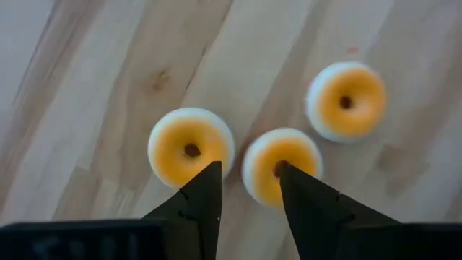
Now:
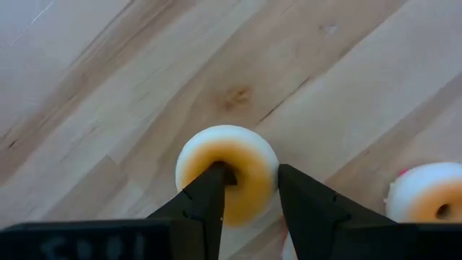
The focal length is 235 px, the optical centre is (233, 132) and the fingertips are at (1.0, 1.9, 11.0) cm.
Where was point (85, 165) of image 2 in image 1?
[61, 180]
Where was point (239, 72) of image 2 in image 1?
[153, 58]
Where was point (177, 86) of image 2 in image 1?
[109, 86]
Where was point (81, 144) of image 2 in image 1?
[51, 164]
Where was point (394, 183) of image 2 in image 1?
[306, 97]
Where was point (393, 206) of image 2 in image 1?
[308, 112]
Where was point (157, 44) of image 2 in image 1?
[80, 58]
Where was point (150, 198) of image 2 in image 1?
[125, 186]
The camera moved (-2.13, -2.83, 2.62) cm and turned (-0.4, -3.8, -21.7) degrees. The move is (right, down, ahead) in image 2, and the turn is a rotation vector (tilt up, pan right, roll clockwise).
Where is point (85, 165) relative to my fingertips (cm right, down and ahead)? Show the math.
Match in image 1: (61, 180)
Lens distortion: small
Corrected for the turn = (61, 180) rotated by (0.4, 3.8, 21.7) degrees = (79, 115)
Parallax in y = 115 - 165 = -50 px
Pixels from centre = 115 - 132 = -17 px
Depth = (focal length * move down - pixels from centre * move ahead) / parallax = (235 * (-2.83) - (-17) * 2.62) / (-50) = (-665.05 - (-44.54)) / (-50) = -620.51 / (-50) = 12.4 cm
Right of the camera = (x - centre x) * depth / focal length = (85 - 233) * 12.4 / 235 = -7.8 cm
Down from the camera = (y - centre y) * depth / focal length = (165 - 132) * 12.4 / 235 = 1.7 cm
Offset = (right, down, depth) - fingertips = (-7.8, 1.7, 12.4) - (1.0, 1.9, 11.0) = (-8.8, -0.2, 1.4) cm
Is that point where the fingertips would close? no
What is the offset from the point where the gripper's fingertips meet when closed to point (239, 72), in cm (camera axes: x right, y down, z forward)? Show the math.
Match in image 1: (153, 58)
Lens distortion: small
Corrected for the turn = (153, 58) rotated by (0.4, 3.8, 21.7) degrees = (202, 36)
Parallax in x = 202 - 239 = -37 px
Pixels from centre = 202 - 233 = -31 px
Depth = (focal length * move right - pixels from centre * move ahead) / parallax = (235 * (-2.13) - (-31) * 2.62) / (-37) = (-500.55 - (-81.22)) / (-37) = -419.33 / (-37) = 11.3 cm
Right of the camera = (x - centre x) * depth / focal length = (239 - 233) * 11.3 / 235 = 0.3 cm
Down from the camera = (y - centre y) * depth / focal length = (72 - 132) * 11.3 / 235 = -2.9 cm
Offset = (right, down, depth) - fingertips = (0.3, -2.9, 11.3) - (1.0, 1.9, 11.0) = (-0.7, -4.8, 0.3) cm
Is that point where the fingertips would close? no
